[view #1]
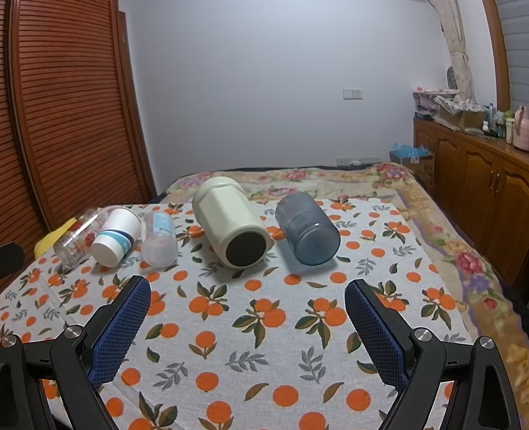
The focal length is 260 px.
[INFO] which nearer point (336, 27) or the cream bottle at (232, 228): the cream bottle at (232, 228)
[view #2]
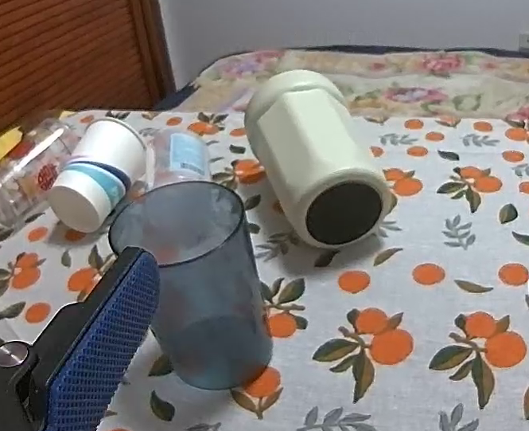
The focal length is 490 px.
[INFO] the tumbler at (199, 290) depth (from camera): 9 inches
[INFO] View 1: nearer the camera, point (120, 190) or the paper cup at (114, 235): the paper cup at (114, 235)
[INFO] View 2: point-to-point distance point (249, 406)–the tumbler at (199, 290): 3 inches
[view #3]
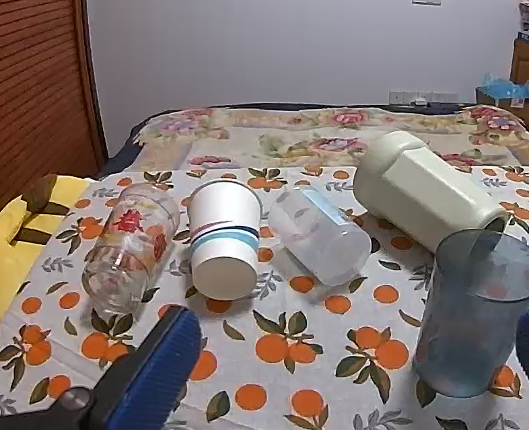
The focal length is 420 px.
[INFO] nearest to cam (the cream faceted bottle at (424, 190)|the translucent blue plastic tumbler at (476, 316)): the translucent blue plastic tumbler
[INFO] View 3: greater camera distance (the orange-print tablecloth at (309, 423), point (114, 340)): point (114, 340)
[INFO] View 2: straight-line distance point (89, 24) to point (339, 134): 43 inches
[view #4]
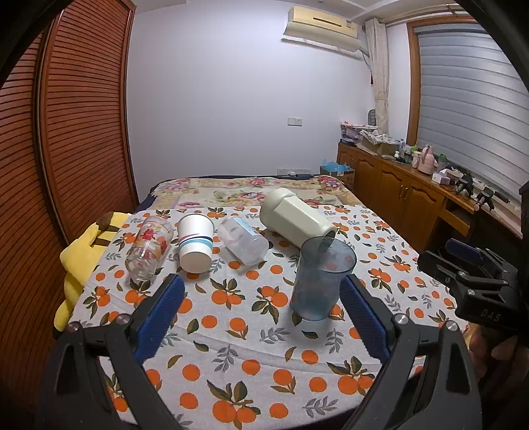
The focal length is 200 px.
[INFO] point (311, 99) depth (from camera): 79 inches
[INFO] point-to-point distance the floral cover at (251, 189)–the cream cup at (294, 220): 41 inches
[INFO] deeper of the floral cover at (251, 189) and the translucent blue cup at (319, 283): the floral cover
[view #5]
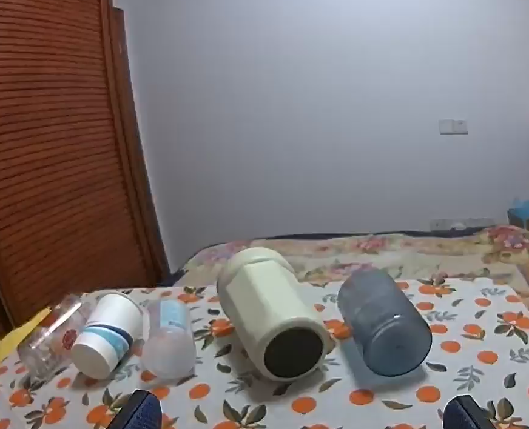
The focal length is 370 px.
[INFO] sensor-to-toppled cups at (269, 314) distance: 12 inches
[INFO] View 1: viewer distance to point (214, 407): 7 inches
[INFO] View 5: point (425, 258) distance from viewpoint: 48 inches
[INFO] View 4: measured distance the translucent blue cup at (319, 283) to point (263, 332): 4 inches
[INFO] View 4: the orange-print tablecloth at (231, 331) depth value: 9 inches
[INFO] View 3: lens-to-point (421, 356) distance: 10 inches
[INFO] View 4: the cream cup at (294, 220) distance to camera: 14 inches
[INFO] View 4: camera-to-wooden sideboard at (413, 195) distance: 49 inches
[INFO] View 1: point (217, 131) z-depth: 88 inches
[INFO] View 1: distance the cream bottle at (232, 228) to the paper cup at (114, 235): 8 inches
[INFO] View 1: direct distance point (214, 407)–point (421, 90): 99 inches
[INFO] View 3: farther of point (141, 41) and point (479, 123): point (141, 41)
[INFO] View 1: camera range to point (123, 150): 48 inches
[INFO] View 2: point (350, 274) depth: 13 inches
